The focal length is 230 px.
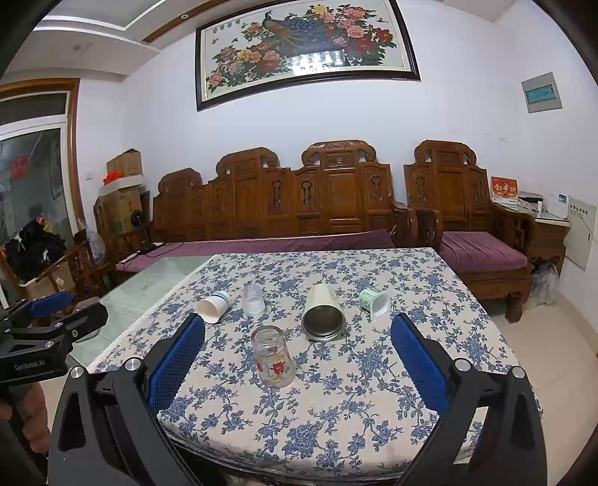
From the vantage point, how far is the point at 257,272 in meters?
0.836

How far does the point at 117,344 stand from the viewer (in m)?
0.452

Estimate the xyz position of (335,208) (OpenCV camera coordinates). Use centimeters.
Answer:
(26.1, -30.3, 154.8)

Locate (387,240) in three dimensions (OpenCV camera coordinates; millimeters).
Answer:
(540, -72, 1309)

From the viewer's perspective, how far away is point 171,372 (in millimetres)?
73

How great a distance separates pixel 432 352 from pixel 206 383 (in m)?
0.426

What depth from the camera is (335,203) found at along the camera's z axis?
5.069 ft

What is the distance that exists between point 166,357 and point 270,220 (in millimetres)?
1625

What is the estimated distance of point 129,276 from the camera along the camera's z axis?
1.376 m

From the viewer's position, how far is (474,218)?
4.223 feet

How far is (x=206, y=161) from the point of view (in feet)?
5.708

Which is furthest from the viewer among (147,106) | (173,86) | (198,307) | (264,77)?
(147,106)

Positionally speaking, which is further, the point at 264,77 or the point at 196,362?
the point at 264,77

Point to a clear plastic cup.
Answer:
(253, 298)

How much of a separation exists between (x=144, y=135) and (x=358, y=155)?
2.119 meters

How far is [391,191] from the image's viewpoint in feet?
4.723

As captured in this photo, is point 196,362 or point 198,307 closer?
point 196,362

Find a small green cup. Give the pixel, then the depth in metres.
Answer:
(375, 301), 0.500 metres

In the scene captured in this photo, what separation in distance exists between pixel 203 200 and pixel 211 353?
1.608 m

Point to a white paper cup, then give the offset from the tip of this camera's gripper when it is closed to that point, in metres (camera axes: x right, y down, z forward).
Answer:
(213, 306), offset (-0.210, 0.099, 0.410)

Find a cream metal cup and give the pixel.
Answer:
(323, 312)
